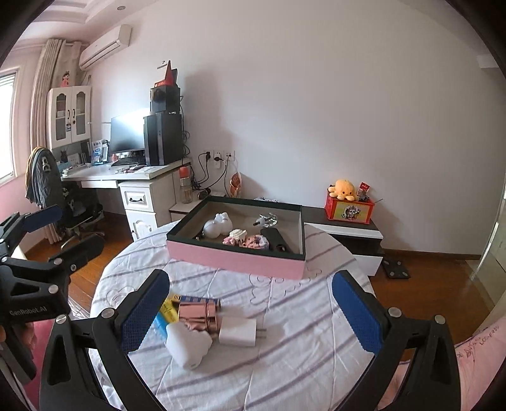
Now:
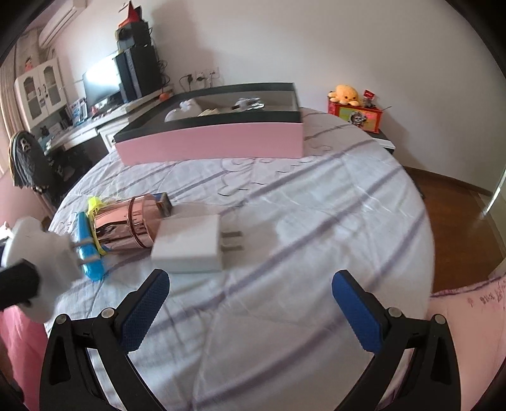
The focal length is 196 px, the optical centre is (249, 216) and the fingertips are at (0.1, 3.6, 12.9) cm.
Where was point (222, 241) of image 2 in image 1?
[254, 332]
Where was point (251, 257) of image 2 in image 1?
[270, 341]
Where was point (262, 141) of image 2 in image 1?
[278, 269]
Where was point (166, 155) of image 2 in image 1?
[208, 262]
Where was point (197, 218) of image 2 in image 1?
[243, 320]
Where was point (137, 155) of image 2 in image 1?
[184, 256]
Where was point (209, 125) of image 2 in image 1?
[246, 254]
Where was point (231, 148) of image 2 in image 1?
[256, 268]
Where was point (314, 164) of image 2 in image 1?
[308, 286]
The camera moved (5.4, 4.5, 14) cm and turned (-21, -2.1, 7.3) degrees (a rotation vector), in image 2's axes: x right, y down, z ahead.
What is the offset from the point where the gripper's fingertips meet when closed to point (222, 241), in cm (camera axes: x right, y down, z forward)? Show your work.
Match in image 1: (254, 332)
Lens distortion: too large to triangulate
Depth by eye: about 14.8 cm
Right of the camera = (x - centre x) * depth / focal length = (222 - 249) * 14.8 / 196 = -2.0 cm
Down from the camera = (y - centre y) * depth / focal length = (241 - 216) * 14.8 / 196 = 1.9 cm
From the fingertips = (right, down, depth) - fingertips = (-2.0, 1.9, 14.8) - (0.1, 3.6, 12.9) = (-2.1, -1.7, 1.9) cm
Is that point where the fingertips would close? no
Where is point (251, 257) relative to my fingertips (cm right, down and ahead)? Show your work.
Match in image 1: (270, 341)
Lens distortion: too large to triangulate
Depth by eye: about 13.5 cm
Right of the camera = (x - centre x) * depth / focal length = (251 - 249) * 13.5 / 196 = 0.1 cm
Down from the camera = (y - centre y) * depth / focal length = (257 - 216) * 13.5 / 196 = 2.8 cm
From the fingertips = (right, down, depth) - fingertips = (0.1, 2.8, 13.5) - (0.1, 3.6, 12.9) = (0.0, -0.8, 0.6) cm
Is that point where the fingertips would close? maybe
